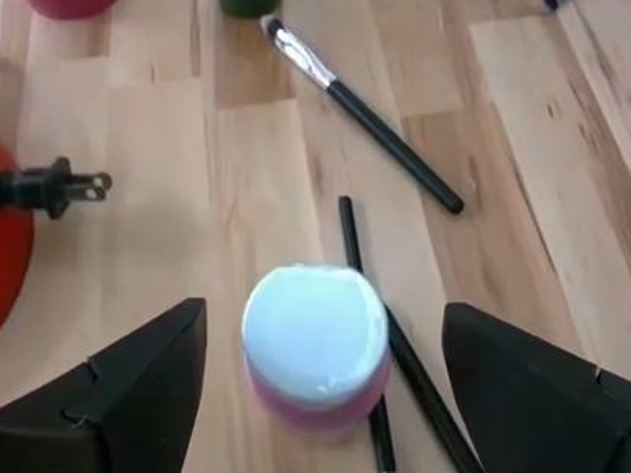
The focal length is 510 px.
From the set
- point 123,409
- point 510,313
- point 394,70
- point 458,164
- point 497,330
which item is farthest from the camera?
point 394,70

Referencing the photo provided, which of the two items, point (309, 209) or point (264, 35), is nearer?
point (309, 209)

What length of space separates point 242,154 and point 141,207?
0.165ft

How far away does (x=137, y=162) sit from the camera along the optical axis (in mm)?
225

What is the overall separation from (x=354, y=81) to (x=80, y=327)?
0.164m

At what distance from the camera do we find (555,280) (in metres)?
0.200

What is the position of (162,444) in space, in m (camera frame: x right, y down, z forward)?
(-0.024, 0.033, 0.077)

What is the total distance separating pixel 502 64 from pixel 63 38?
0.223 meters

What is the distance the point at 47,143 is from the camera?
23.0cm

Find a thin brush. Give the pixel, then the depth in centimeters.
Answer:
(368, 117), 22.5 centimeters

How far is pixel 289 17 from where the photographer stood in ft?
0.856

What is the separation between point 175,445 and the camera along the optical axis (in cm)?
8.3

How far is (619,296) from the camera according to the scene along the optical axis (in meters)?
0.197

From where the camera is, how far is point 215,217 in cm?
21.3

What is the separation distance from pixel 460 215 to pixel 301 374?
0.459 ft

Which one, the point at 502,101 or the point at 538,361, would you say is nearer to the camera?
the point at 538,361

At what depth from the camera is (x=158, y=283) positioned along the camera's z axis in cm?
20.1

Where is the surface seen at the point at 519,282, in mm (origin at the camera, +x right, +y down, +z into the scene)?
(78, 18, 200)
